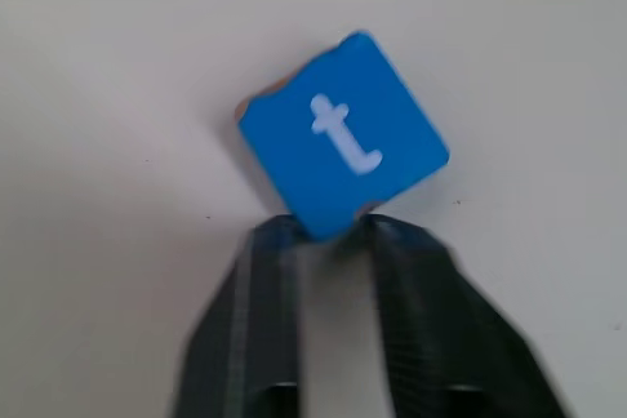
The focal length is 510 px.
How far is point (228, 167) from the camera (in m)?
0.108
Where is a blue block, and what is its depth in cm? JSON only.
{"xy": [342, 138], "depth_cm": 9.4}
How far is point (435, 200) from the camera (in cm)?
10.2
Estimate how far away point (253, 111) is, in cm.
9.5
